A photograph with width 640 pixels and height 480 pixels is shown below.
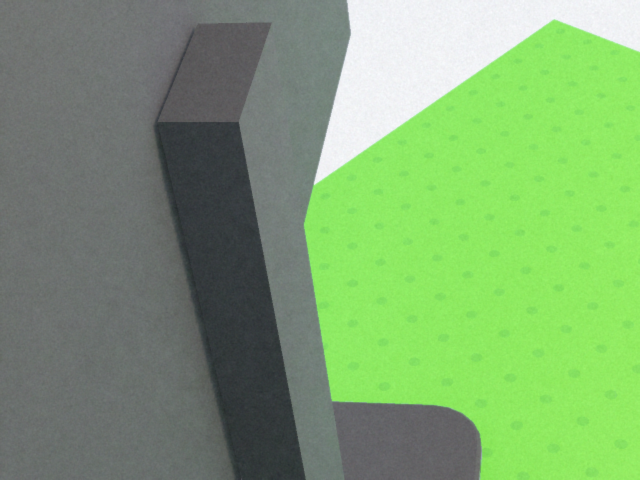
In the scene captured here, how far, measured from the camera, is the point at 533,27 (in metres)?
2.577

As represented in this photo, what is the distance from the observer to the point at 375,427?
657 mm

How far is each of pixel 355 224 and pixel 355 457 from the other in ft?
0.613

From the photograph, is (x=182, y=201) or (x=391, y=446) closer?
(x=182, y=201)

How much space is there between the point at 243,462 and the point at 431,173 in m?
0.358

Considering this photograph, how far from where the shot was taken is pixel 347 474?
0.637 metres

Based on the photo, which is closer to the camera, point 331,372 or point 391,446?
point 391,446

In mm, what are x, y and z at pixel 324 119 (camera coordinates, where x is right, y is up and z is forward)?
(2, 60, 671)

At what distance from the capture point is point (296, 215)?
18.83 inches

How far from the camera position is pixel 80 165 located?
1.126ft

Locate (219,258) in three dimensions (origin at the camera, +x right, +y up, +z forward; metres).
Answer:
(-0.032, -0.006, 0.433)

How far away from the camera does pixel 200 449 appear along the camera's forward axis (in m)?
0.456

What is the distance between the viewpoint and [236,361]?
46.4 cm

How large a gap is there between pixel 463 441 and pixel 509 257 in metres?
0.146

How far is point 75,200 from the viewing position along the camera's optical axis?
0.340 m

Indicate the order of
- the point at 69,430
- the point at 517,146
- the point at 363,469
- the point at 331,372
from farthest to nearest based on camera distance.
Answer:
1. the point at 517,146
2. the point at 331,372
3. the point at 363,469
4. the point at 69,430

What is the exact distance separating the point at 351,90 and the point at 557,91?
5.334 feet

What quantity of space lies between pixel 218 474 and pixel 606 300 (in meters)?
0.311

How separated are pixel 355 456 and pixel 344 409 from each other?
0.102 ft

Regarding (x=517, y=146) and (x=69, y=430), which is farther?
(x=517, y=146)

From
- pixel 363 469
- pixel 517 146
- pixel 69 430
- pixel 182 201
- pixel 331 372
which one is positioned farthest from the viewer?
pixel 517 146

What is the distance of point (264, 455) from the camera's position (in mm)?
496

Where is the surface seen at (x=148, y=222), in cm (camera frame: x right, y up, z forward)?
(-5.1, 0.5, 39.8)
